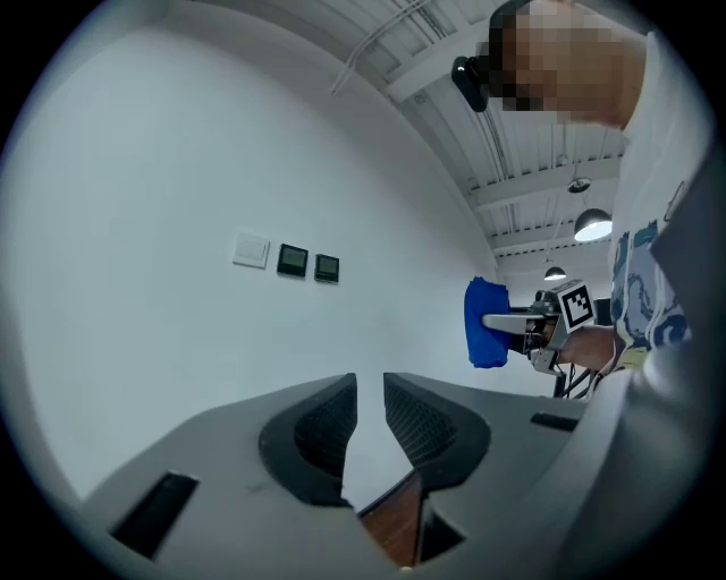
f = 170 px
proximity winner the point at (440, 404) vs the point at (481, 180)	The point at (440, 404)
the point at (455, 194) or the point at (234, 173) farther away	The point at (455, 194)
distance camera to the point at (277, 304)	45.7 centimeters
the point at (224, 291) z distance from camera	36.6 centimeters
the point at (355, 213) to the point at (481, 180) dist	236.8 centimeters
